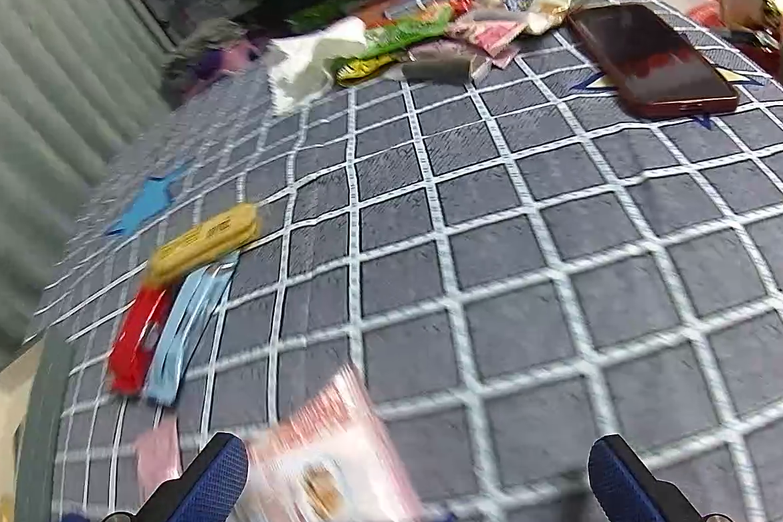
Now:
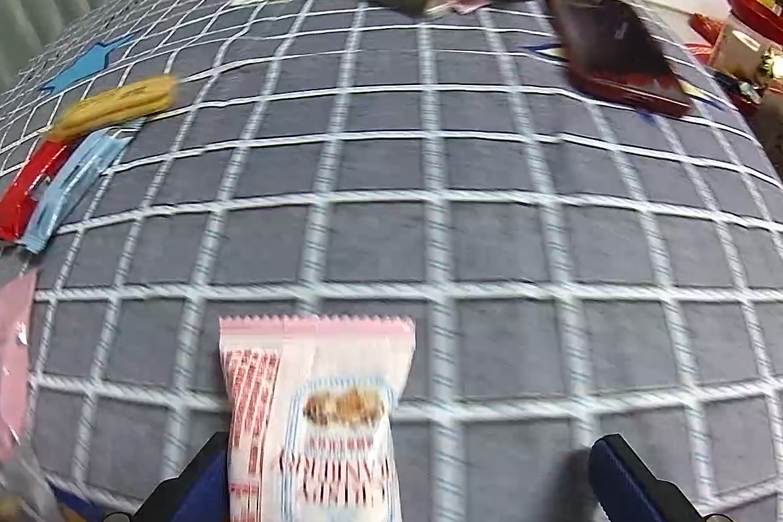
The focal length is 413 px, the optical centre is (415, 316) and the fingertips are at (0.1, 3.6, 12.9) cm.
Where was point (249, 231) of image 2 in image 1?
[392, 347]
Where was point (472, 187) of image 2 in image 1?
[587, 252]
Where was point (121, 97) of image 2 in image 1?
[208, 235]
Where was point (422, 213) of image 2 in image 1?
[552, 292]
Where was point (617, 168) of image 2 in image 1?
[701, 189]
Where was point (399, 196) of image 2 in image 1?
[526, 280]
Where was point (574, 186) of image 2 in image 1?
[672, 223]
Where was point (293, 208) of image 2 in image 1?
[432, 316]
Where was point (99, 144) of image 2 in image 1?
[202, 285]
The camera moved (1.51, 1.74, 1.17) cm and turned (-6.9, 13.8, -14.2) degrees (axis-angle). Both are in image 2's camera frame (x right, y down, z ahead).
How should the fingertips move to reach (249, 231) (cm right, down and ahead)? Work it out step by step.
In image 1: (392, 347)
Lens distortion: too large to triangulate
Depth ≈ 14.2 cm
Right of the camera ≈ -6.1 cm
Down from the camera ≈ -3.1 cm
Offset = (right, down, depth) - fingertips = (-6.1, -3.1, 14.2) - (0.1, 3.6, 12.9) = (-6.2, -6.7, 1.3) cm
Between the fingers? no
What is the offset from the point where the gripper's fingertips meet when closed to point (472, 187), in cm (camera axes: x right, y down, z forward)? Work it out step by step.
In image 1: (587, 252)
Lens distortion: too large to triangulate
Depth ≈ 15.0 cm
Right of the camera ≈ 2.2 cm
Down from the camera ≈ -4.9 cm
Offset = (right, down, depth) - fingertips = (2.2, -4.9, 15.0) - (0.1, 3.6, 12.9) = (2.1, -8.5, 2.1) cm
Between the fingers? no
